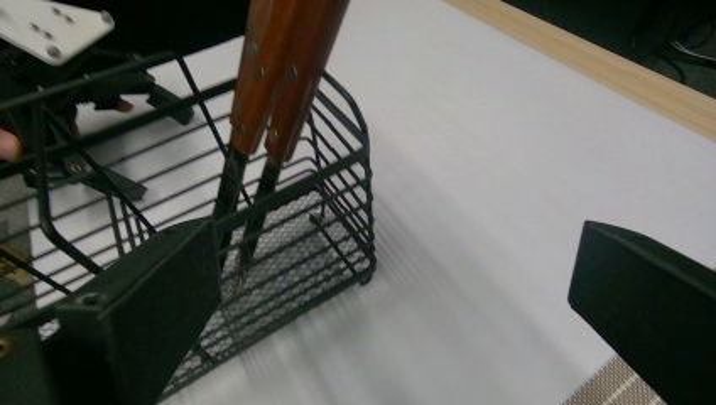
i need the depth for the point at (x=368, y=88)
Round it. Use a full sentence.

In camera coordinates, the point at (x=368, y=88) has a depth of 0.37 m.

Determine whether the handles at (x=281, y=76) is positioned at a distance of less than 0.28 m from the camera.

yes

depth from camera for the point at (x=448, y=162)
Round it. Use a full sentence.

Measured from the camera, the point at (x=448, y=162) is 0.31 m away.

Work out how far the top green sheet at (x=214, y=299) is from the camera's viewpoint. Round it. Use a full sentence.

The camera can't see the top green sheet from here.

